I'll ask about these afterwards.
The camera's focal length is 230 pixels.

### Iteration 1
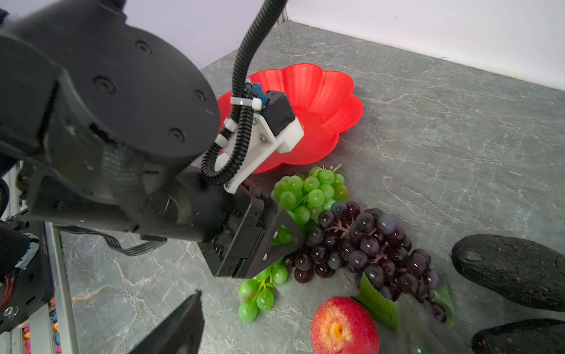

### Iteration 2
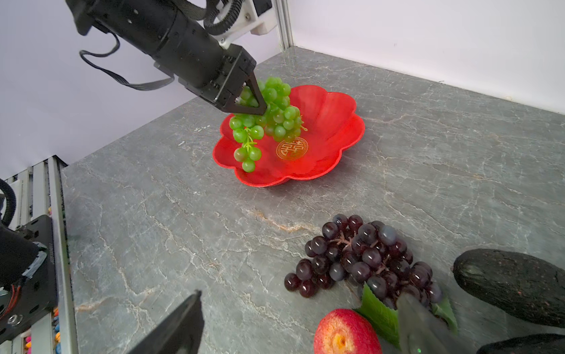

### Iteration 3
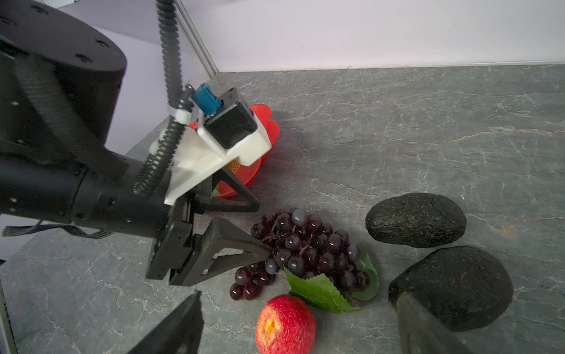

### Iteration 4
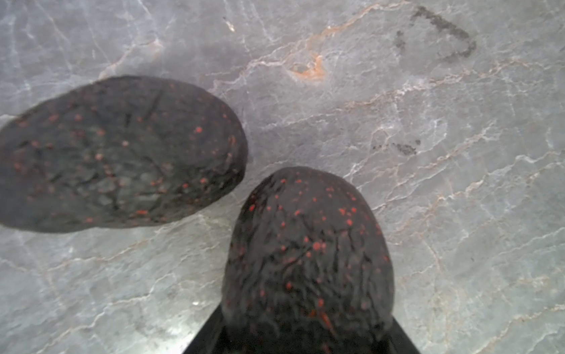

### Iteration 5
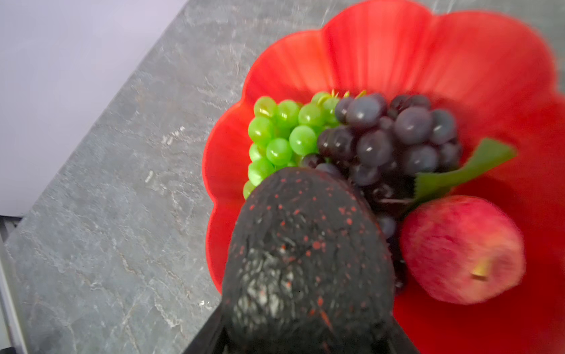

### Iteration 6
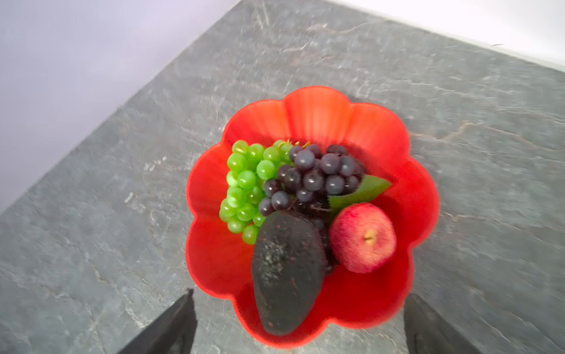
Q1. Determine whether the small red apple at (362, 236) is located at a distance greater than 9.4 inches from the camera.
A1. no

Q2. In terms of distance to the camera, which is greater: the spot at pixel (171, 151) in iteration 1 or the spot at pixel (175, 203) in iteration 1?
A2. the spot at pixel (175, 203) in iteration 1

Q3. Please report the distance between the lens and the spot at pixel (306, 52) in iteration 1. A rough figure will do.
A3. around 23 inches

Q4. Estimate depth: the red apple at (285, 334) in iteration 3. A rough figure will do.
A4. around 7 inches

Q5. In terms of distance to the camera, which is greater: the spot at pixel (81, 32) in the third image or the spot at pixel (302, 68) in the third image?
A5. the spot at pixel (302, 68) in the third image

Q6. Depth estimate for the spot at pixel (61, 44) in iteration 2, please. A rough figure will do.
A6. around 20 inches

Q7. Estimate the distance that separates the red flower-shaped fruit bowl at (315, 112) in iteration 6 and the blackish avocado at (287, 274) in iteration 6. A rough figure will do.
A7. around 8 inches

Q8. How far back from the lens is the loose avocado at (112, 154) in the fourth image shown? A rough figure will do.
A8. around 3 inches

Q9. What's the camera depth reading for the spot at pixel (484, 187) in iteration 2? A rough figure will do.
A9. around 11 inches

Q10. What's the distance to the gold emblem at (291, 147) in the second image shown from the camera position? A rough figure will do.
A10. around 17 inches

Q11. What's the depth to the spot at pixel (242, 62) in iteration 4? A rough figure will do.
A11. around 5 inches

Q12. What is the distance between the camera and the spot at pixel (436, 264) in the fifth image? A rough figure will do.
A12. around 4 inches

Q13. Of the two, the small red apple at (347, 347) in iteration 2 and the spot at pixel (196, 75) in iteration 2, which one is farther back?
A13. the spot at pixel (196, 75) in iteration 2

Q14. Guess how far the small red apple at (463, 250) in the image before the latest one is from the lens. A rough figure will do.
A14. around 4 inches

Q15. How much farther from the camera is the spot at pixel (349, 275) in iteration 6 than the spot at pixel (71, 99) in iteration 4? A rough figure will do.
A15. 6 inches

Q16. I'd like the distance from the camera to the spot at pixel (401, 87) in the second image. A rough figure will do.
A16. around 19 inches

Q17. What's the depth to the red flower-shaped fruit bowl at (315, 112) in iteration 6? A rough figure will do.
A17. around 11 inches

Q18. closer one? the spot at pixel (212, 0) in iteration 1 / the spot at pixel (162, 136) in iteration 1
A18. the spot at pixel (162, 136) in iteration 1

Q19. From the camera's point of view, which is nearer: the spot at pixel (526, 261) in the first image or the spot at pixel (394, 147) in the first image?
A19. the spot at pixel (526, 261) in the first image

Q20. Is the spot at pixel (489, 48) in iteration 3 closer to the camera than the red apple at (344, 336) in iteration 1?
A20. no

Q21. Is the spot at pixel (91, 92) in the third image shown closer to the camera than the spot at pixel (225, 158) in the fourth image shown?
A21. no

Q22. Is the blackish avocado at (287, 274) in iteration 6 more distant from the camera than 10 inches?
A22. no

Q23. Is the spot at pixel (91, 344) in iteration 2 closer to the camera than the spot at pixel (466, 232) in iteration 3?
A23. no

